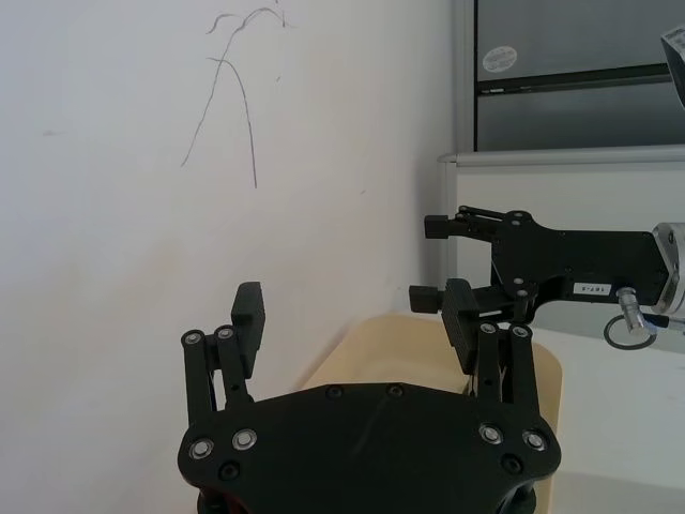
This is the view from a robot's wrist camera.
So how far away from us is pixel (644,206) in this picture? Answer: 66.4cm
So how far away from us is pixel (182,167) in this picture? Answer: 29.9cm
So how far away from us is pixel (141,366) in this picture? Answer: 29.0cm
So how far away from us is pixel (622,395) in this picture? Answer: 53.6cm
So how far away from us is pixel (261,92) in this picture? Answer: 36.4cm
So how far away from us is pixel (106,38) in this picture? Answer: 24.0cm
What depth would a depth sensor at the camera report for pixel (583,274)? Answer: 24.8cm
